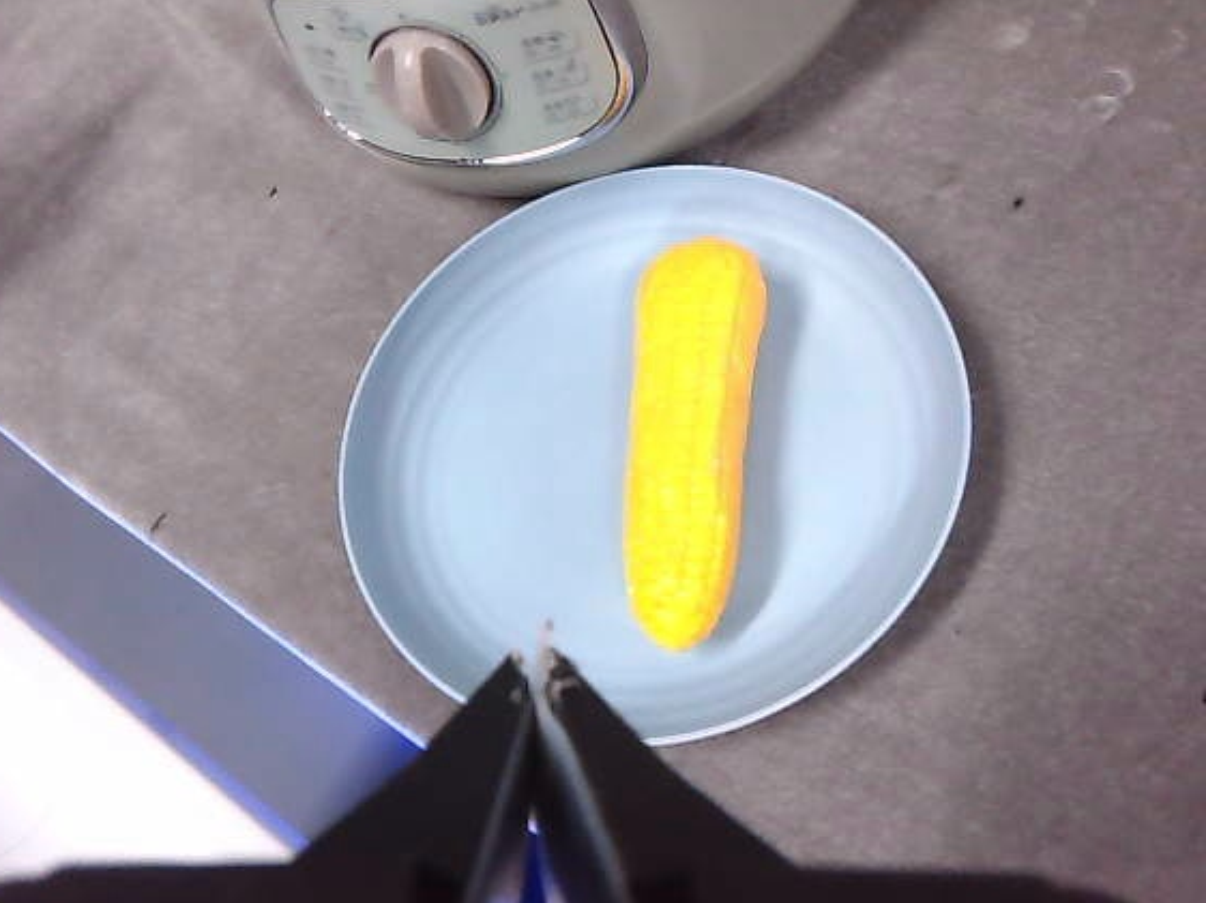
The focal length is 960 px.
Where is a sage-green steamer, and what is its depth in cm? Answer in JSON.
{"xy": [734, 31], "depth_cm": 30.8}
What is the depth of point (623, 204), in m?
0.35
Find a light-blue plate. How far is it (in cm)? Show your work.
Pixel: (458, 438)
Endpoints: (362, 380), (954, 516)
Apparent span = √((954 - 362)² + (516 - 380)²) = 607 px
Real span ≈ 20.2 cm
Distance from the camera = focal length × real span / apparent span = 960 × 20.2 / 607 = 31.9 cm
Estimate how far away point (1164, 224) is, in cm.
30.6
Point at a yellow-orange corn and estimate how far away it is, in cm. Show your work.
Pixel: (696, 434)
Endpoints: (678, 651), (705, 236)
Apparent span = √((705 - 678)² + (651 - 236)²) = 416 px
Real span ≈ 13.1 cm
Distance from the camera = focal length × real span / apparent span = 960 × 13.1 / 416 = 30.2 cm
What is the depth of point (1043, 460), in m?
0.29
